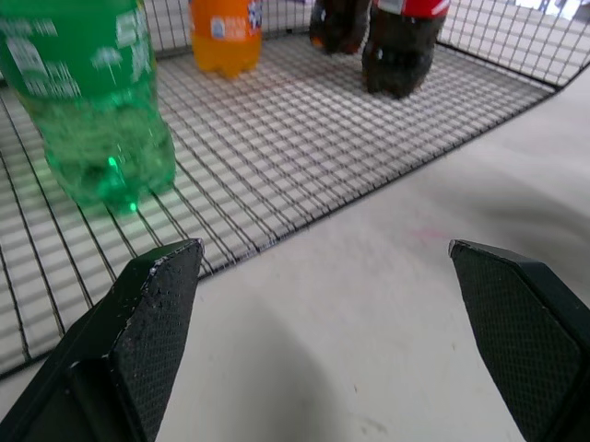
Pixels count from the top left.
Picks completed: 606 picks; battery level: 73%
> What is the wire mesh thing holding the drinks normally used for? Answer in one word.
Storage
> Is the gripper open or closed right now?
It's open
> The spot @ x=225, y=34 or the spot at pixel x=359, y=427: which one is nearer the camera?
The spot at pixel x=359, y=427.
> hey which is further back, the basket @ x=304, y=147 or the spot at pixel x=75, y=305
The basket @ x=304, y=147.
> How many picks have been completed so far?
606 picks
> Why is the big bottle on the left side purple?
The big bottle on the left is actually green, not purple.
